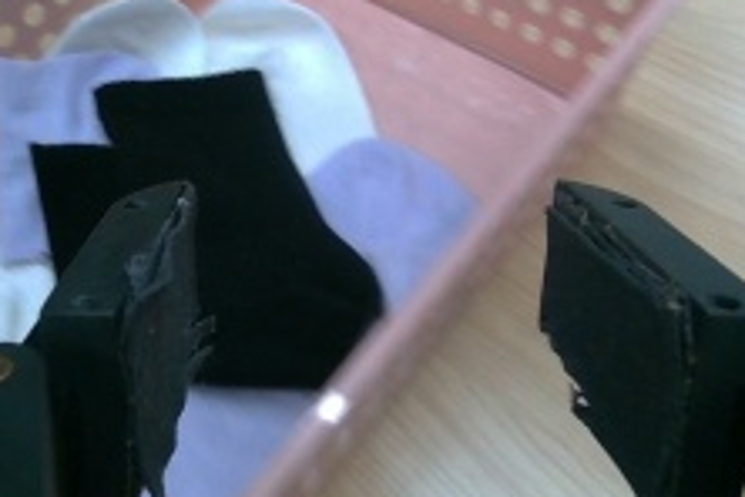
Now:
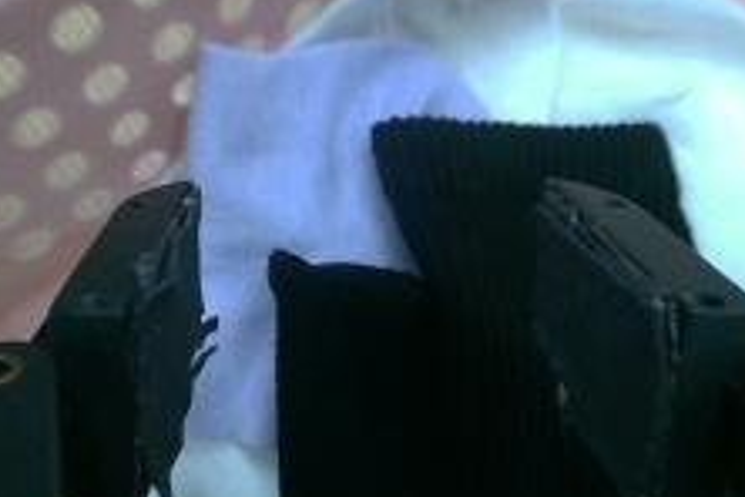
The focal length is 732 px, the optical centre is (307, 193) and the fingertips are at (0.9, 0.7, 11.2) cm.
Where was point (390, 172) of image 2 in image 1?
[102, 108]
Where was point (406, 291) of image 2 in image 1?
[106, 152]
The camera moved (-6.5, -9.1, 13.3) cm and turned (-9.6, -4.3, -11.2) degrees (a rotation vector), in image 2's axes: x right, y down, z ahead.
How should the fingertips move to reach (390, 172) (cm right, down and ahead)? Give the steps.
Match in image 1: (102, 108)
Lens distortion: small
With the camera's turn undone = (102, 108) rotated by (9.6, 4.3, 11.2) degrees = (186, -51)
Parallax in y = -51 - 172 = -223 px
Pixels from centre = -51 - 193 = -244 px
Depth = (focal length × move down - pixels from centre × move ahead) / parallax = (732 × (-9.1) - (-244) × 13.3) / (-223) = (-6661.2 - (-3245.2)) / (-223) = -3416 / (-223) = 15.3 cm
Right of the camera = (x - centre x) × depth / focal length = (390 - 307) × 15.3 / 732 = 1.7 cm
Down from the camera = (y - centre y) × depth / focal length = (172 - 193) × 15.3 / 732 = -0.4 cm
From the fingertips = (right, down, depth) - fingertips = (1.7, -0.4, 15.3) - (0.9, 0.7, 11.2) = (0.8, -1.1, 4.1) cm
Is that point where the fingertips would close? no
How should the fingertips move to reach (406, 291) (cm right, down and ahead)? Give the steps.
Match in image 1: (106, 152)
Lens distortion: small
With the camera's turn undone = (106, 152) rotated by (9.6, 4.3, 11.2) degrees = (183, -5)
Parallax in y = -5 - 291 = -296 px
Pixels from centre = -5 - 193 = -198 px
Depth = (focal length × move down - pixels from centre × move ahead) / parallax = (732 × (-9.1) - (-198) × 13.3) / (-296) = (-6661.2 - (-2633.4)) / (-296) = -4027.8 / (-296) = 13.6 cm
Right of the camera = (x - centre x) × depth / focal length = (406 - 307) × 13.6 / 732 = 1.8 cm
Down from the camera = (y - centre y) × depth / focal length = (291 - 193) × 13.6 / 732 = 1.8 cm
From the fingertips = (right, down, depth) - fingertips = (1.8, 1.8, 13.6) - (0.9, 0.7, 11.2) = (0.9, 1.1, 2.4) cm
Is that point where the fingertips would close? no
